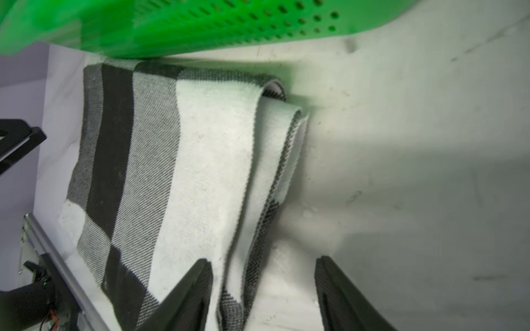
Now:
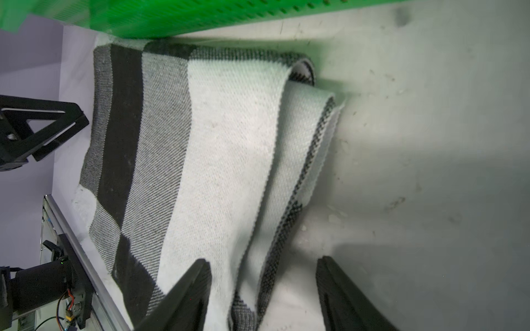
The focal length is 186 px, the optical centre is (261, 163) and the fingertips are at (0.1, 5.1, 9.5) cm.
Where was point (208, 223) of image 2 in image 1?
[196, 226]
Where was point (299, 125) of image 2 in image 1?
[273, 134]
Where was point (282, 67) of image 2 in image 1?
[255, 87]
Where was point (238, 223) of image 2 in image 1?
[224, 223]
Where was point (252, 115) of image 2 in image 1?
[232, 127]
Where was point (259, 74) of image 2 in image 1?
[237, 93]
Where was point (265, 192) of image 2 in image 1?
[246, 193]
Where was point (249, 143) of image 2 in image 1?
[231, 151]
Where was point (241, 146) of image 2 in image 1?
[225, 153]
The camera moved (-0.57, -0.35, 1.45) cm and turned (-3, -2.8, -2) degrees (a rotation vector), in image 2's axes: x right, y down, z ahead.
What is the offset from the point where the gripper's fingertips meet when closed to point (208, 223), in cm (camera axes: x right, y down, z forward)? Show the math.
Match in image 1: (196, 226)
Lens distortion: small
With the camera's turn undone = (196, 226) rotated by (3, 2.8, 2) degrees = (205, 212)
Disparity in y = 212 - 223 = -11 px
Pixels from centre = 212 - 163 = 49 px
Depth = (focal length · move down - pixels from centre · move ahead) / disparity = (186 · (-0.35) - 49 · 1.45) / (-11) = (-65.1 - 71.05) / (-11) = -136.15 / (-11) = 12.4 cm
Right of the camera ≈ -3.6 cm
Down from the camera ≈ 3.8 cm
Offset = (right, down, depth) - fingertips = (-3.6, 3.8, 12.4) - (0.1, 5.1, 9.5) = (-3.7, -1.3, 2.9) cm
Between the fingers? no
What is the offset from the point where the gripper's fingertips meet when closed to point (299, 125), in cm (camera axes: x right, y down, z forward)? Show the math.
Match in image 1: (273, 134)
Lens distortion: small
With the camera's turn undone = (273, 134) rotated by (3, 2.8, 2) degrees = (284, 124)
Disparity in x = 284 - 299 = -15 px
Pixels from centre = 284 - 261 = 23 px
Depth = (focal length · move right - pixels from centre · move ahead) / disparity = (186 · (-0.57) - 23 · 1.45) / (-15) = (-106.02 - 33.35) / (-15) = -139.37 / (-15) = 9.3 cm
Right of the camera = (x - centre x) · depth / focal length = (299 - 261) · 9.3 / 186 = 1.9 cm
Down from the camera = (y - centre y) · depth / focal length = (125 - 163) · 9.3 / 186 = -1.9 cm
Offset = (right, down, depth) - fingertips = (1.9, -1.9, 9.3) - (0.1, 5.1, 9.5) = (1.8, -7.0, -0.2) cm
Between the fingers? no
